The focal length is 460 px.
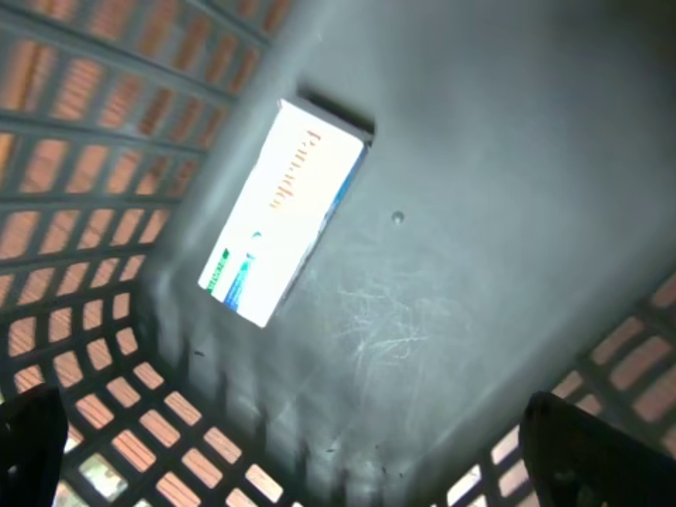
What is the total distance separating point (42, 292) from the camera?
0.774 ft

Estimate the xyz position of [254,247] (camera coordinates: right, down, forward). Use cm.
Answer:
(-4.8, -0.4, 25.9)

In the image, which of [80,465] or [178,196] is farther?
[178,196]

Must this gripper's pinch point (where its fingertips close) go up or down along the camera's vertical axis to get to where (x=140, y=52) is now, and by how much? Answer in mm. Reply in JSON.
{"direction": "up", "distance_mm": 118}

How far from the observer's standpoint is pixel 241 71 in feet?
0.81

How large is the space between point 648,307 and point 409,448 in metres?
0.15

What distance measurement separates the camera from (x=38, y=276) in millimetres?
225

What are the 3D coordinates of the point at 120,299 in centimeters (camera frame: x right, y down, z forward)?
(-14.7, 3.1, 29.6)

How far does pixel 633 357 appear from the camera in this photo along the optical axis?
0.20 m

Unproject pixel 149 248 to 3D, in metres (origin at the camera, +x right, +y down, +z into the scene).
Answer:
(-0.124, -0.003, 0.291)

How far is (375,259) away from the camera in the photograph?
26.6 cm

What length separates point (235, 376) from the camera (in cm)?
30.6

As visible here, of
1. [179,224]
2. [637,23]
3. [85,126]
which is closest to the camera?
[85,126]

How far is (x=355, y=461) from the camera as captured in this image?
0.29m

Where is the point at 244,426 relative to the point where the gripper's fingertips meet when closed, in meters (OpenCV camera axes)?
(-0.054, 0.083, 0.209)

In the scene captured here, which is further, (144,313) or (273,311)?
(144,313)

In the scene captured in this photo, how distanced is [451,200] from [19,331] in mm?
246

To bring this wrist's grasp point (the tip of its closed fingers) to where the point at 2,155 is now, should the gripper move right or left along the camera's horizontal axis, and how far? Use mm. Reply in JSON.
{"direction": "left", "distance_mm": 121}

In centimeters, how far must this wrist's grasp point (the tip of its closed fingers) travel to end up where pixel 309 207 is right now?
16.4

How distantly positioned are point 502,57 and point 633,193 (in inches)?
3.55

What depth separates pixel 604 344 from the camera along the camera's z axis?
0.736 ft

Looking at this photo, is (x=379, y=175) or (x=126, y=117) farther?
(x=379, y=175)

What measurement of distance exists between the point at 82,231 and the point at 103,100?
78 mm

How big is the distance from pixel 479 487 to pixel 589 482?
0.18 m

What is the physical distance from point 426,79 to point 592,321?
149 mm

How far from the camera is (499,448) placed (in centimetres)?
24.2

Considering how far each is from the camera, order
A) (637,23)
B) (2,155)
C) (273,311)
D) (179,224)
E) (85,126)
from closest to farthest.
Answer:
(2,155) < (85,126) < (637,23) < (273,311) < (179,224)
